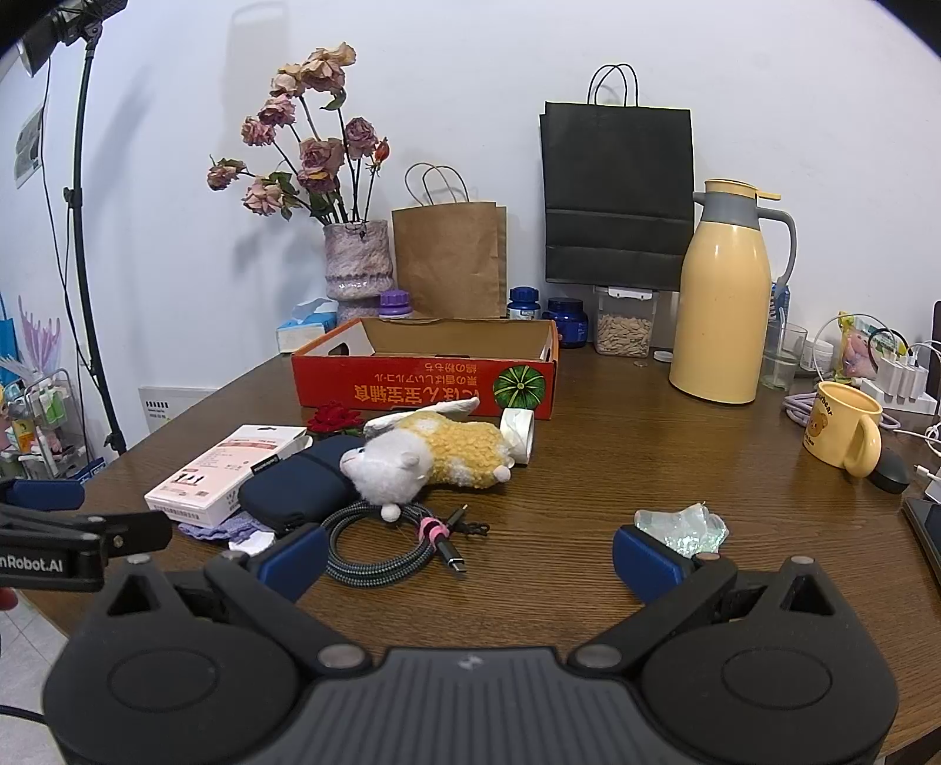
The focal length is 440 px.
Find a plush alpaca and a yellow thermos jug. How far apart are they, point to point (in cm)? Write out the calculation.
Plush alpaca: at (426, 447), depth ≈ 33.7 cm
Yellow thermos jug: at (727, 272), depth ≈ 47.1 cm
Difference in the image plane ≈ 42.3 cm
Depth difference = 47.1 - 33.7 = 13.4 cm
Total distance = √(difference in the image plane² + depth difference²) = √(42.3² + 13.4²) = 44.4 cm
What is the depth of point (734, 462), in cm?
39.9
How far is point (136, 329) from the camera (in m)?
1.034
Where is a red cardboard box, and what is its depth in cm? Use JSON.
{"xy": [370, 362], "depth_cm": 49.2}
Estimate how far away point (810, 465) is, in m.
0.381
